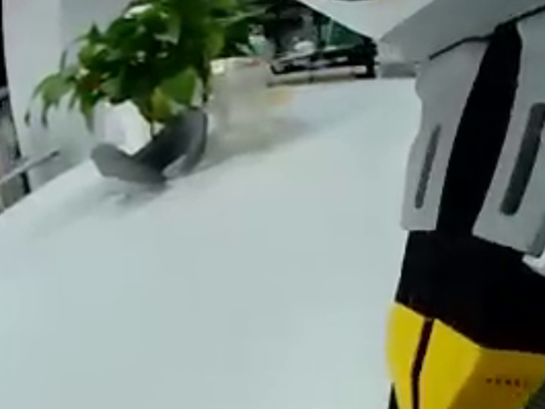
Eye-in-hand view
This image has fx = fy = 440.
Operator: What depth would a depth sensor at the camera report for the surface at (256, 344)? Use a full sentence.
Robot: The surface at (256, 344) is at a depth of 223 mm.
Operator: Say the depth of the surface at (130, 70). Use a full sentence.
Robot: The estimated depth of the surface at (130, 70) from the camera is 620 mm.
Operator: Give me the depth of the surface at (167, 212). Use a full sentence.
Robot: Relative to the camera, the surface at (167, 212) sits at a depth of 471 mm.
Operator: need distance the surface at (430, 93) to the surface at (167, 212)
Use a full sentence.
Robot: Measured in 3D, the distance from the surface at (430, 93) to the surface at (167, 212) is 380 mm.
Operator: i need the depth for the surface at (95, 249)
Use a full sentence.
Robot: From where the picture was taken, the surface at (95, 249) is about 435 mm away.
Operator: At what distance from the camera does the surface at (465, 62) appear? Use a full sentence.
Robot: The distance between the camera and the surface at (465, 62) comes out to 113 mm.
